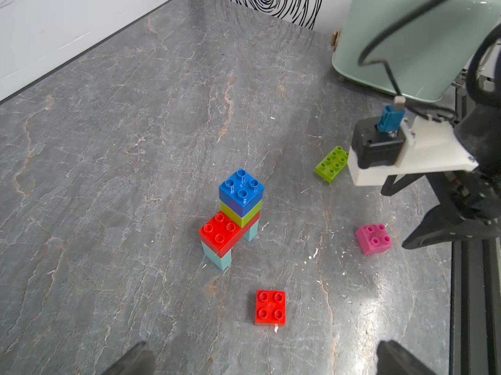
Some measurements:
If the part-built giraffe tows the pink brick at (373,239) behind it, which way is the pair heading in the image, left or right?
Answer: left
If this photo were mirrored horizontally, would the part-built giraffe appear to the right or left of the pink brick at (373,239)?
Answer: right
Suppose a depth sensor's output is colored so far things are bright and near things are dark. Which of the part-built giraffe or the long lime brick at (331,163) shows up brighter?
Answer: the long lime brick
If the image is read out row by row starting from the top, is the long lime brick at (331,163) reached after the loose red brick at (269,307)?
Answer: no
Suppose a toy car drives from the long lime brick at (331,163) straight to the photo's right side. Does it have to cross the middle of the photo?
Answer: no
